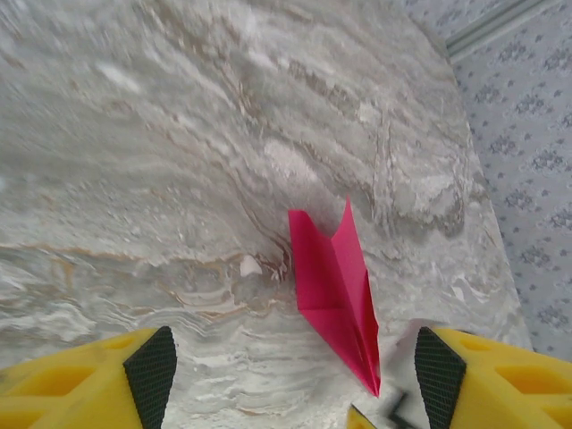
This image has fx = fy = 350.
[INFO] tool tip to the paper plane: 9.7 in
